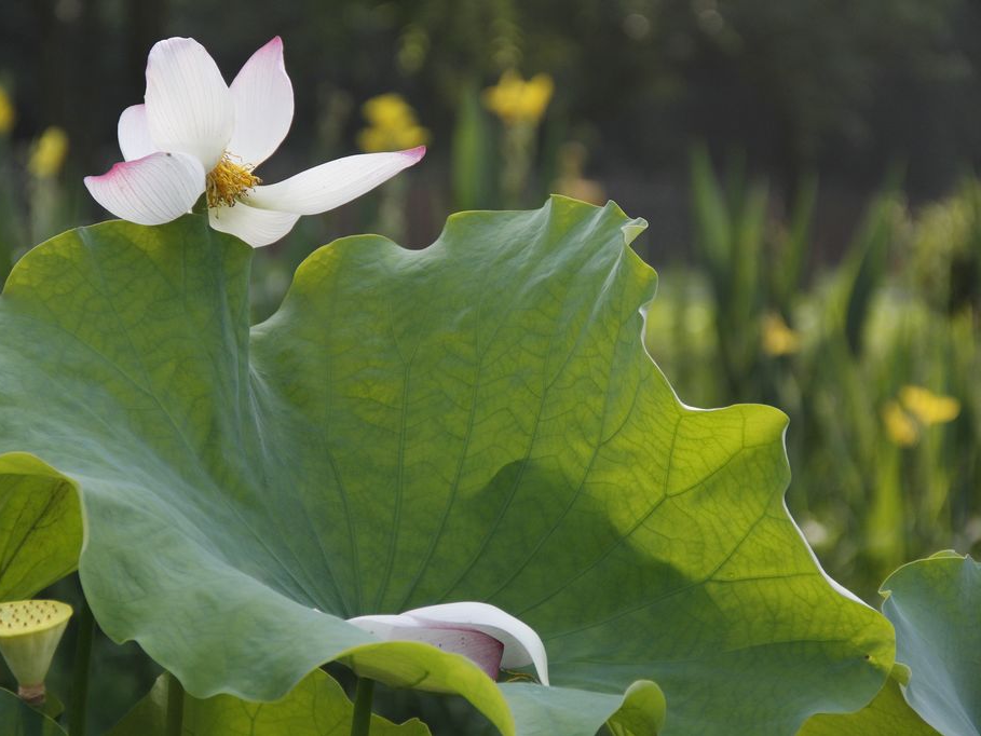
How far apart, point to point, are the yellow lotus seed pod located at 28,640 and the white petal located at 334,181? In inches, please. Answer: 11.4 in
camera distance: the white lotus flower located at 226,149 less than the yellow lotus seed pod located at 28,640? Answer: No
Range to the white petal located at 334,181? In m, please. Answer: 0.968 m
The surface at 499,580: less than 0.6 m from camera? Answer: No
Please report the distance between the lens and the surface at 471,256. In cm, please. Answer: 101.9 cm
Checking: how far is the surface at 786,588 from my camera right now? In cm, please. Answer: 89.5 cm
